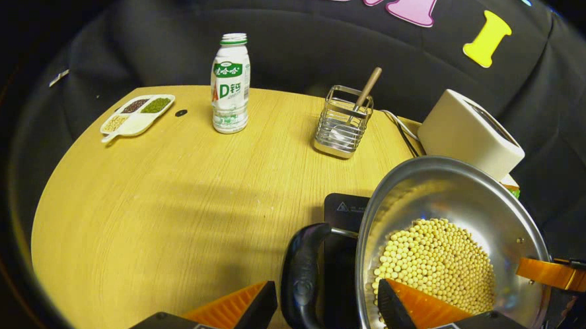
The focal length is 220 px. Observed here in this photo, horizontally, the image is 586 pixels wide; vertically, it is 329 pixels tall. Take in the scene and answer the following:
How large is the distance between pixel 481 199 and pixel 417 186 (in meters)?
0.106

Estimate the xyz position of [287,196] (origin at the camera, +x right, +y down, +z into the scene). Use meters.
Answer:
(-0.008, 0.049, 0.279)

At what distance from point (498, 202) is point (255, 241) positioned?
1.030ft

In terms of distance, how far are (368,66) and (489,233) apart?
1.800 feet

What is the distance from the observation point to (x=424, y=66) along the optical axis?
47.6 centimetres

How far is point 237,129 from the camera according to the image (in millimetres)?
369

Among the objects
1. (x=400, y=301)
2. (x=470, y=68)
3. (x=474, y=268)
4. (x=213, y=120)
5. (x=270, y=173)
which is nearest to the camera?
(x=400, y=301)

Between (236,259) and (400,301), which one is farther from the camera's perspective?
(236,259)

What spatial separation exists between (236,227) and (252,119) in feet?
0.851

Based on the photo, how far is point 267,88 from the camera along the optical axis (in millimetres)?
598

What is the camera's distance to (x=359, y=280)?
3.79 inches

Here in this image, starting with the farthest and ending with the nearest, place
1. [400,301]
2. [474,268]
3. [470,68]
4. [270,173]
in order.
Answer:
[470,68] → [270,173] → [474,268] → [400,301]

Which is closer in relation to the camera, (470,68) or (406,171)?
(406,171)

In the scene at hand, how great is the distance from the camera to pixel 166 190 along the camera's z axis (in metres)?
0.263

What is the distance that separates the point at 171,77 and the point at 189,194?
50.2 centimetres

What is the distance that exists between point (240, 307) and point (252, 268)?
0.114m

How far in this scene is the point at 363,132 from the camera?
315mm

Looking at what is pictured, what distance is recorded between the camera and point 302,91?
60.4 centimetres

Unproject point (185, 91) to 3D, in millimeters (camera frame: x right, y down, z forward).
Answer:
(-298, -232, 493)

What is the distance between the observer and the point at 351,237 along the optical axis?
178 mm

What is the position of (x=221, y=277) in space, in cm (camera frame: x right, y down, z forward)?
(-8.2, 13.2, 18.6)

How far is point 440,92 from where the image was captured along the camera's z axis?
0.522 meters

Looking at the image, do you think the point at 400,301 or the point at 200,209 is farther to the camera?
the point at 200,209
